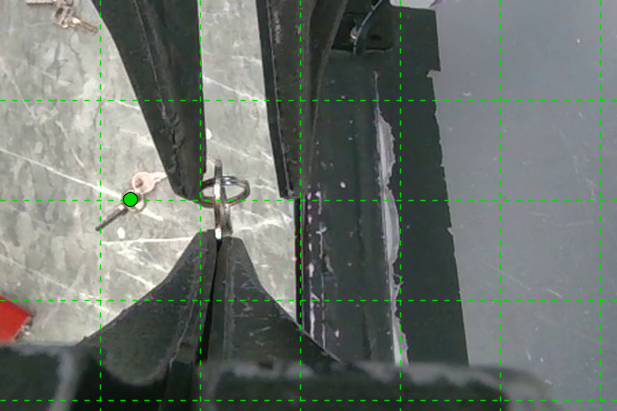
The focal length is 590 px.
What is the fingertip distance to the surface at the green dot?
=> roughly 321 mm
